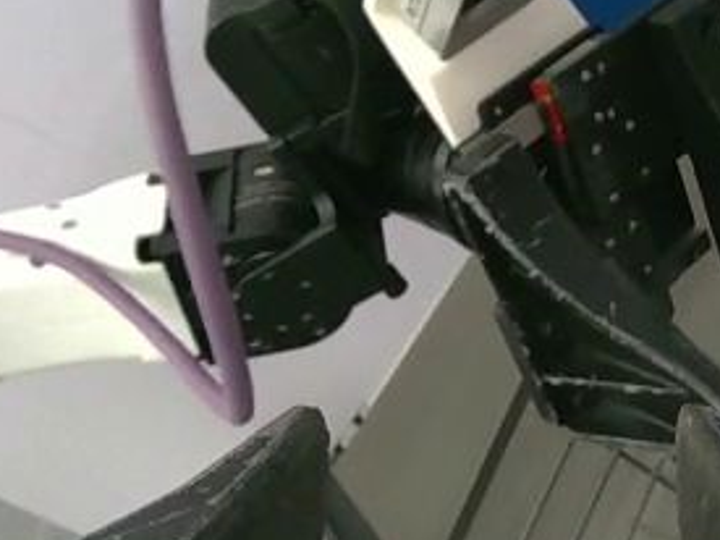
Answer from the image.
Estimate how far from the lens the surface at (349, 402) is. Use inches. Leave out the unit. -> 36.9
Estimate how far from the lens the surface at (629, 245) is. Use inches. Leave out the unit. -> 12.5
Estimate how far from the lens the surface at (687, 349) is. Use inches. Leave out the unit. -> 10.5
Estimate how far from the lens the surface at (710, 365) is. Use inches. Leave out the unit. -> 10.5
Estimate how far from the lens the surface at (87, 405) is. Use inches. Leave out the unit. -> 34.1
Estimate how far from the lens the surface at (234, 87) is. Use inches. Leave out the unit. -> 14.1
